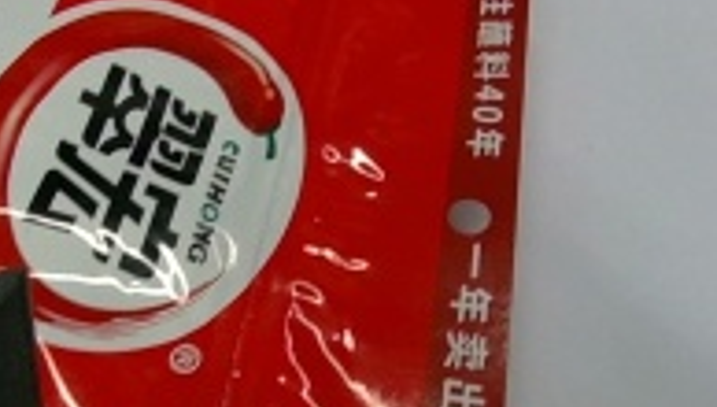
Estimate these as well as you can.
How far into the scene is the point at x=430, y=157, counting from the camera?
0.164 m.
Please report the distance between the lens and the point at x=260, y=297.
0.142 m.
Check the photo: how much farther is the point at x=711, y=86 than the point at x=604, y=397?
0.059 m.
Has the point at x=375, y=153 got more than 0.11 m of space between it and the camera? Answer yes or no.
Yes.
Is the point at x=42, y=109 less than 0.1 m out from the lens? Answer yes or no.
No.
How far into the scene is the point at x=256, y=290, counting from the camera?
0.143 m.
